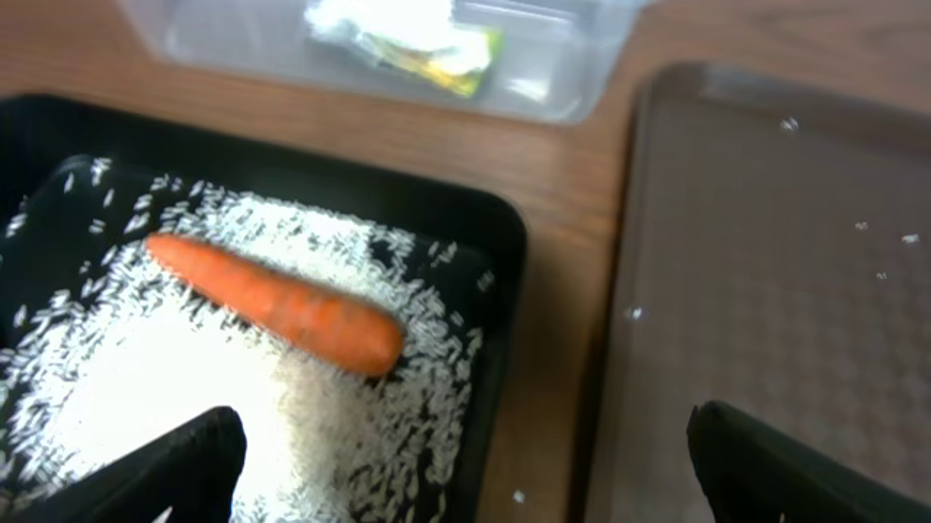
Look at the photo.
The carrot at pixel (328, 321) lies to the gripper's left.
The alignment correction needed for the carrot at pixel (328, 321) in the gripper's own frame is 58 millimetres left and 38 millimetres down.
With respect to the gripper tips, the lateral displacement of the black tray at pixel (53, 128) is 219 millimetres left.
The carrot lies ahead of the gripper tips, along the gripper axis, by 98 millimetres.
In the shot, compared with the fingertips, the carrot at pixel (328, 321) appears higher.
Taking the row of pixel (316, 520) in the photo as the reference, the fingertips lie above it.
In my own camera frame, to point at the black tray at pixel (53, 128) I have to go up.
